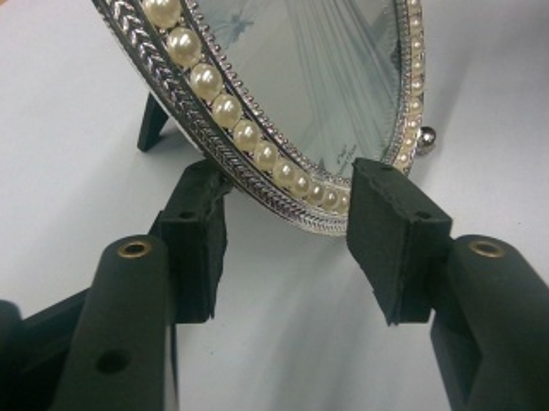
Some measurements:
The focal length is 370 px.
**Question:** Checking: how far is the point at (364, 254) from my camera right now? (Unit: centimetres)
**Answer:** 9.2

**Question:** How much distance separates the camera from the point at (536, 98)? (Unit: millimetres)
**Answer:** 186

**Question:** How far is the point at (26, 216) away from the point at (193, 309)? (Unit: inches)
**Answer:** 5.7

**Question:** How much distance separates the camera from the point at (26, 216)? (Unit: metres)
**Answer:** 0.179

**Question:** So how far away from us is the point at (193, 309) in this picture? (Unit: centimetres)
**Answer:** 7.9

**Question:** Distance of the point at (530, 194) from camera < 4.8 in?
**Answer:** No.

